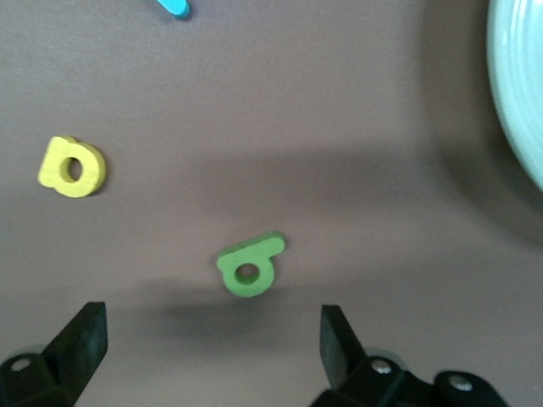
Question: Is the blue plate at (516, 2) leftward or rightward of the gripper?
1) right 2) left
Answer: 1) right

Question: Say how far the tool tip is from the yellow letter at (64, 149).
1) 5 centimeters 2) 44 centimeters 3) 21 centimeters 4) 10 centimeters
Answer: 4) 10 centimeters

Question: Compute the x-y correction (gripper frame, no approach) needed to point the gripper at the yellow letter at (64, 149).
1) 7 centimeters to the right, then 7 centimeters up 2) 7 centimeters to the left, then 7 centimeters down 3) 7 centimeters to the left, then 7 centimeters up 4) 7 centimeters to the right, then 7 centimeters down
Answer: 3) 7 centimeters to the left, then 7 centimeters up

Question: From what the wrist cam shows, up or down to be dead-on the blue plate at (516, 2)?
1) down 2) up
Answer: 2) up

